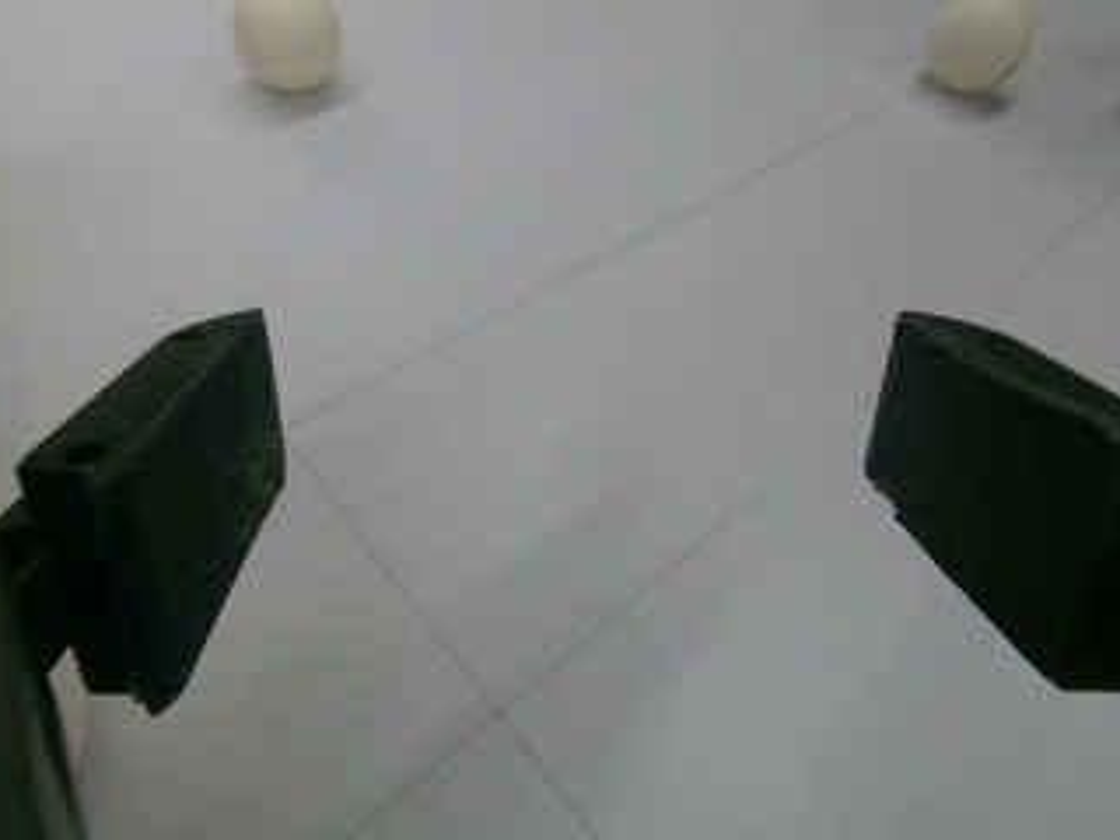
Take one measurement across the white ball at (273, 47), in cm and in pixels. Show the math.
Physical size ≈ 3.8 cm
Endpoints: (236, 47), (341, 47)
Apparent size = 341 - 236 = 105 px
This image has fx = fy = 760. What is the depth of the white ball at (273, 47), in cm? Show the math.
Distance = focal length × physical size / apparent size = 760 × 3.8 / 105 = 27.5 cm
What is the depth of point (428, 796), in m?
0.147
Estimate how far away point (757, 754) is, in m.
0.157
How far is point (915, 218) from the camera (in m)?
0.280
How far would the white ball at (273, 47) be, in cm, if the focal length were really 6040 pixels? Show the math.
Distance = focal length × physical size / apparent size = 6040 × 3.8 / 105 = 218.6 cm
